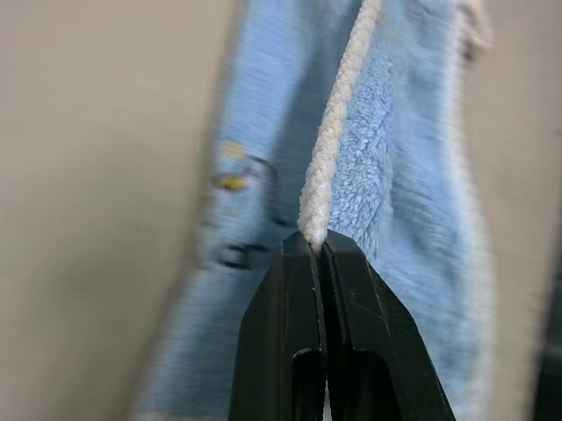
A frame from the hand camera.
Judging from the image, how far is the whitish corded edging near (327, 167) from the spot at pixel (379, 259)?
roughly 3.8 cm
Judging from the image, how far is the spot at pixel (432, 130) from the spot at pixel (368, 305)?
roughly 9.1 cm
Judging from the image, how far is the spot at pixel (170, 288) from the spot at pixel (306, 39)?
roughly 11.6 cm
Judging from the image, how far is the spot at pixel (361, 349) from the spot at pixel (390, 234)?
roughly 6.7 cm
